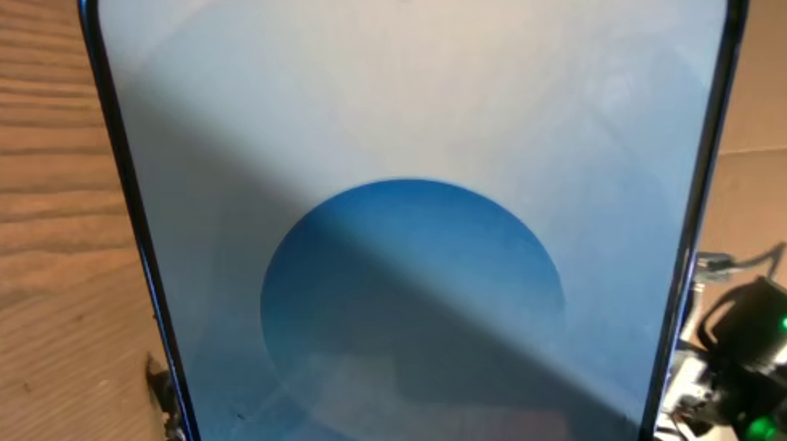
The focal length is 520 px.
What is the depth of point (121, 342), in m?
0.275
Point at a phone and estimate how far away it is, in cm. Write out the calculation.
Pixel: (415, 159)
Endpoints: (148, 280), (686, 280)
Size in the image = 686 − 148 = 538 px
Actual size ≈ 7.0 cm
Depth = focal length × actual size / size in the image = 520 × 7.0 / 538 = 6.8 cm
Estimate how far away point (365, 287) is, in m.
0.069
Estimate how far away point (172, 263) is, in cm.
6.8
